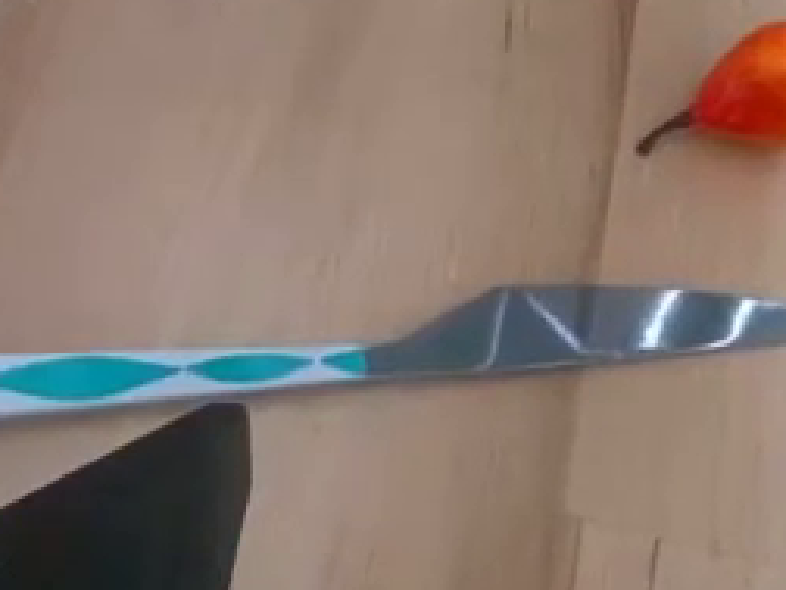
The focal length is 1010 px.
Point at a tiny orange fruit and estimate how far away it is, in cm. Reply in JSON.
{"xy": [768, 85], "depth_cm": 23.3}
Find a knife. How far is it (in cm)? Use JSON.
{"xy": [210, 363], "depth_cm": 18.8}
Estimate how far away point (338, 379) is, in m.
0.196
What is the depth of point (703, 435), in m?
0.219
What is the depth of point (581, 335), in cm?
21.9
